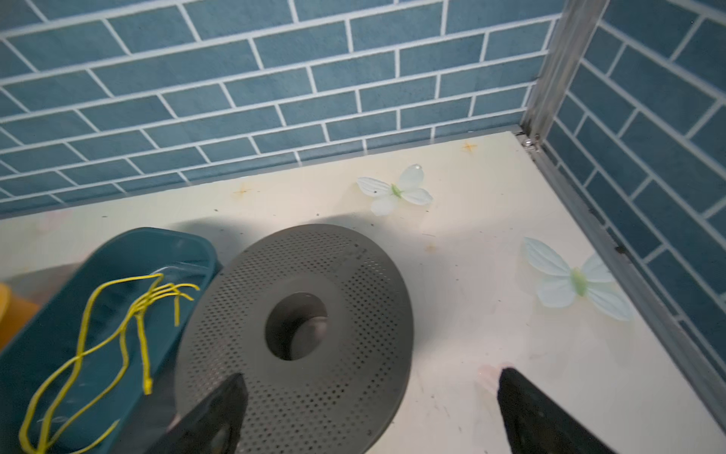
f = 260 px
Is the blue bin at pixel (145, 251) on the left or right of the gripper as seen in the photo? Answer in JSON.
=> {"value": "left"}
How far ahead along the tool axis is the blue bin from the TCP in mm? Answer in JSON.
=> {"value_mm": 225}
